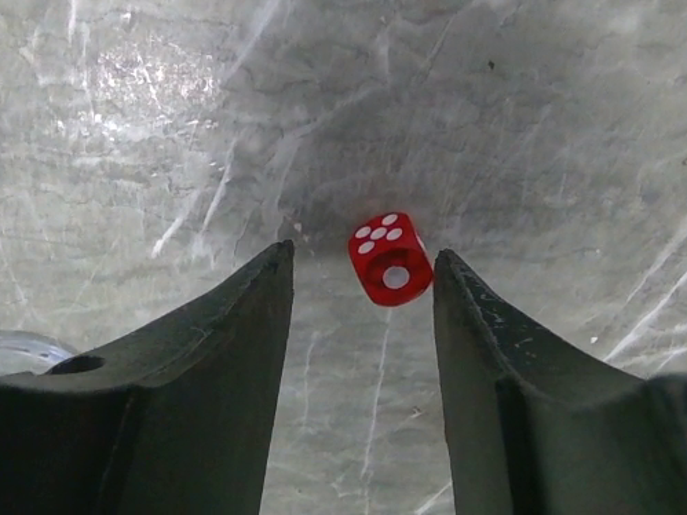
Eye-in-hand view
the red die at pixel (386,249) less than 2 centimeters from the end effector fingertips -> Yes
